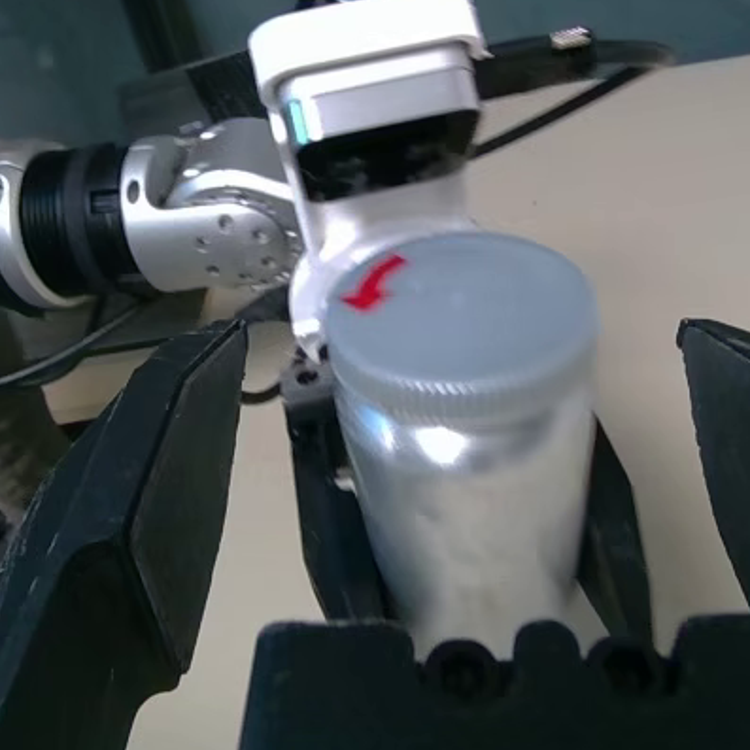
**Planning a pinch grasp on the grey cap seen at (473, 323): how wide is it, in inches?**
Width-wise, the grey cap seen at (473, 323) comes in at 1.8 in.

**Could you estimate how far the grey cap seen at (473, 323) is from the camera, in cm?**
The grey cap seen at (473, 323) is at a depth of 13.0 cm.

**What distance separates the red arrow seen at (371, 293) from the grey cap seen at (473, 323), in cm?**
Measured point to point, the red arrow seen at (371, 293) and the grey cap seen at (473, 323) are 2.2 cm apart.

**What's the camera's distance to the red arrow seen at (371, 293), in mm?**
The distance between the lens and the red arrow seen at (371, 293) is 140 mm.

